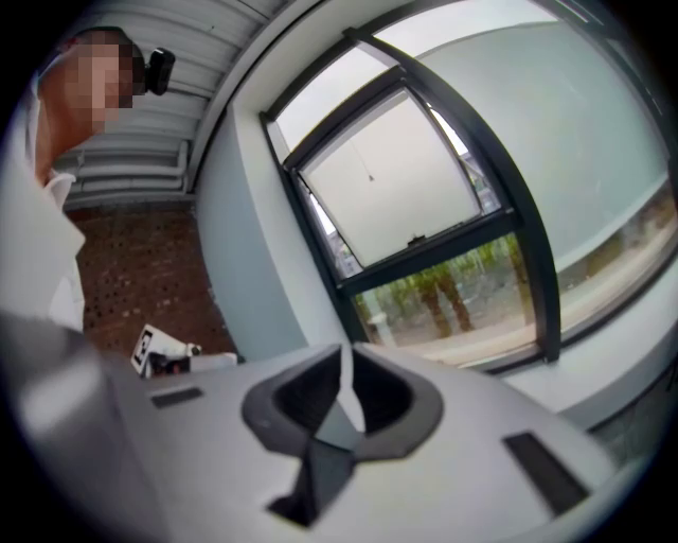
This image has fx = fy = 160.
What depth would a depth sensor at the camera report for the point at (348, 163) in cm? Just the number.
84.9
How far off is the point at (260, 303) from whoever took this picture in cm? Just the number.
77.7
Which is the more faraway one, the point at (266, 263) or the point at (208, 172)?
point at (208, 172)
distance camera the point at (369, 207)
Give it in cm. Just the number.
93.1
